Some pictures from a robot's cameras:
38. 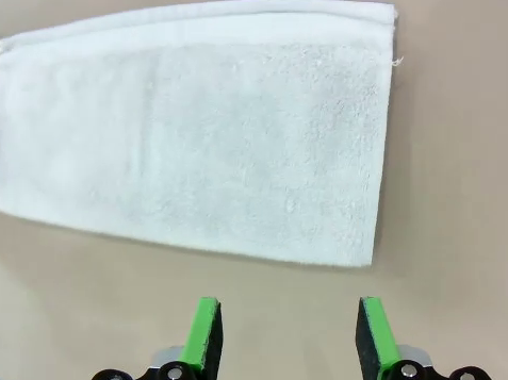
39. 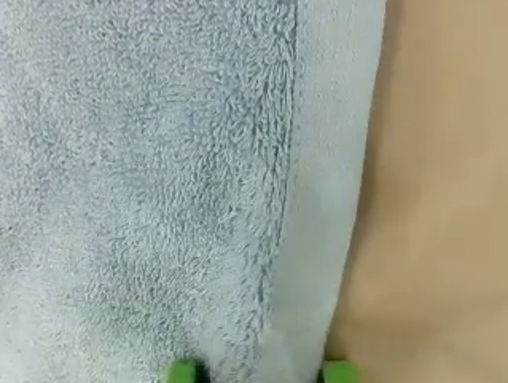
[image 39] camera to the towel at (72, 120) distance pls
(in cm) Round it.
13
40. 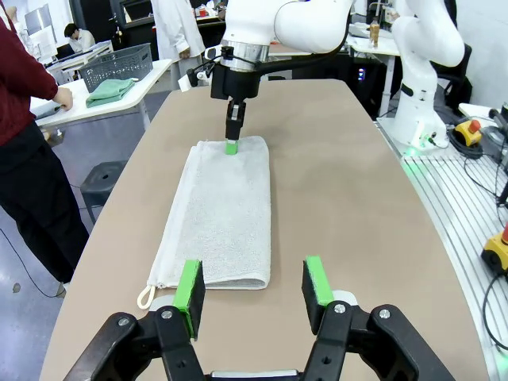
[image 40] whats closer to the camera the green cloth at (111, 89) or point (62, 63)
green cloth at (111, 89)
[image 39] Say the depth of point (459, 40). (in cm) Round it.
12
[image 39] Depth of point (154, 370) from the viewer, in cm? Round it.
15
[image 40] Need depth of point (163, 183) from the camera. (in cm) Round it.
55
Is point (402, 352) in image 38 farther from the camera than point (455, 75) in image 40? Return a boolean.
false
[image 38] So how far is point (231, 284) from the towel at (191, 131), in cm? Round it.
12
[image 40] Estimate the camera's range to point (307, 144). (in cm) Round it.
61
